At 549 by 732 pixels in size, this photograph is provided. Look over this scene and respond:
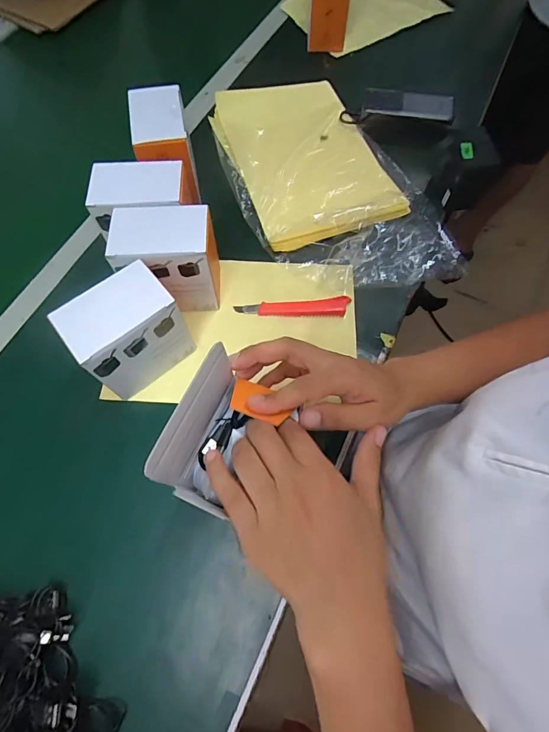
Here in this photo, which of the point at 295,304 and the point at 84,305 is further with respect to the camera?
the point at 295,304

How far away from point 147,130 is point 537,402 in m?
0.487

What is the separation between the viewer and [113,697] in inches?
13.58

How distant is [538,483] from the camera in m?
0.265

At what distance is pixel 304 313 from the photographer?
1.541 feet

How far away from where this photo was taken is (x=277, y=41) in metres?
0.649

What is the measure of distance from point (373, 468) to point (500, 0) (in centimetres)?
98.4

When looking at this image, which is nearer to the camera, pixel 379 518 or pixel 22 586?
pixel 379 518

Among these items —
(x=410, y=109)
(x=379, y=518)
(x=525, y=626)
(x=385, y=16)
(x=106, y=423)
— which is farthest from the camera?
(x=385, y=16)

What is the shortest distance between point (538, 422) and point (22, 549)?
1.514ft

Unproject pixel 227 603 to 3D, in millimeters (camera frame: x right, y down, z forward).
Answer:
(-43, 212, 372)

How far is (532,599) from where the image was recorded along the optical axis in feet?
0.754

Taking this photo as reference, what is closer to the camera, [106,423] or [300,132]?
[106,423]

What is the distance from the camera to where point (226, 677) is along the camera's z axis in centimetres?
35.5

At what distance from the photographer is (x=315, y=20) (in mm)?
631

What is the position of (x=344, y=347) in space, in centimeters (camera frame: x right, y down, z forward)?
(8.4, -2.5, 47.1)

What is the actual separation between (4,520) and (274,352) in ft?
1.070

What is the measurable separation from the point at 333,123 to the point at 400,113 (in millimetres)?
99

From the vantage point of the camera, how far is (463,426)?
1.070 feet

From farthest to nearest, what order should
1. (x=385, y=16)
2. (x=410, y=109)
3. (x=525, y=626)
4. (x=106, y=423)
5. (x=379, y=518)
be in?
1. (x=385, y=16)
2. (x=410, y=109)
3. (x=106, y=423)
4. (x=379, y=518)
5. (x=525, y=626)

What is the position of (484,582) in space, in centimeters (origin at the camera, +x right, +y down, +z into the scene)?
(12.6, 12.9, 25.0)

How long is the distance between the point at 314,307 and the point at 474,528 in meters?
0.279

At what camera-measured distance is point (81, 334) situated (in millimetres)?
342
